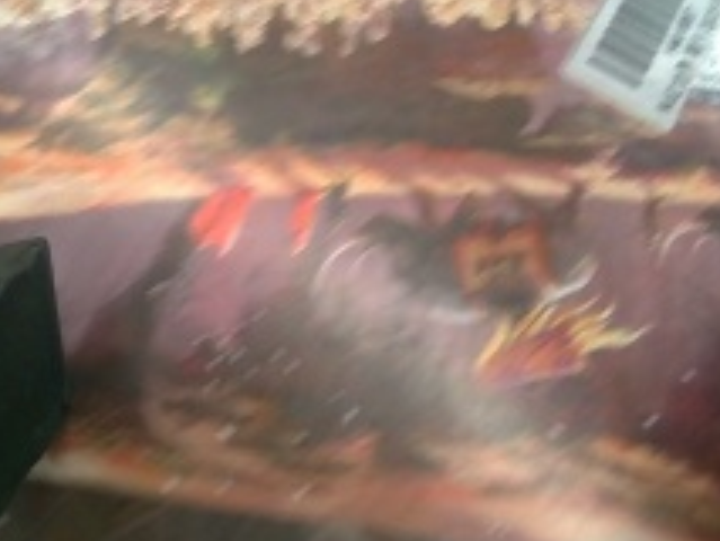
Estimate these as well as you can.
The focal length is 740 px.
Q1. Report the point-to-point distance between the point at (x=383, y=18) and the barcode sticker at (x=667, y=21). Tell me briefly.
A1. They're about 53 mm apart.

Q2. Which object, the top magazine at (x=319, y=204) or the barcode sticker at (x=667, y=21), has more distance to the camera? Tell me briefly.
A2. That's the barcode sticker.

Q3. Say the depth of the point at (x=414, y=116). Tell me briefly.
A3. The camera is 111 mm from the point at (x=414, y=116).

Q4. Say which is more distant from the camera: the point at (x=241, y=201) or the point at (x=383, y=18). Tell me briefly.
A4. Looks like the point at (x=383, y=18).

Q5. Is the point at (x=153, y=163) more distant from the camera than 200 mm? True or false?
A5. False.

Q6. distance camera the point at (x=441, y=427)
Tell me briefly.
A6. Around 92 mm.

